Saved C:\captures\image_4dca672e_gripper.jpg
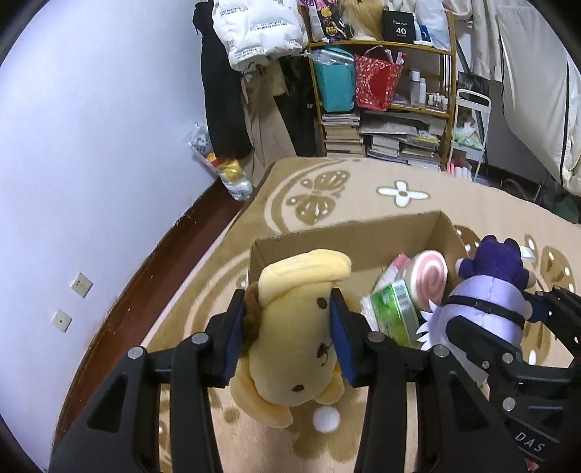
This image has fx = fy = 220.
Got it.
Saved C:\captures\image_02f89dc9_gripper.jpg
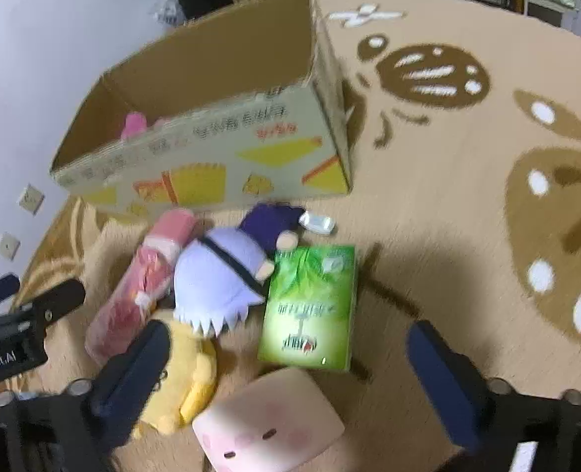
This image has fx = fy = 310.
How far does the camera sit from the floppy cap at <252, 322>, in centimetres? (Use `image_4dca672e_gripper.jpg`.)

10.5

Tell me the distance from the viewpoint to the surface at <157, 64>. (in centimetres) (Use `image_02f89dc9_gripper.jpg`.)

26.0

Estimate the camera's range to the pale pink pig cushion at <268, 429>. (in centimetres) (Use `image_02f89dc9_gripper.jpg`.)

12.9

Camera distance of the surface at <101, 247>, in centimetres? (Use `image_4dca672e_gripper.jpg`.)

71.9

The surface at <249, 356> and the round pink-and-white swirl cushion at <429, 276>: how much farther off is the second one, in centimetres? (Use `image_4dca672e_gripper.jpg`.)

11.5

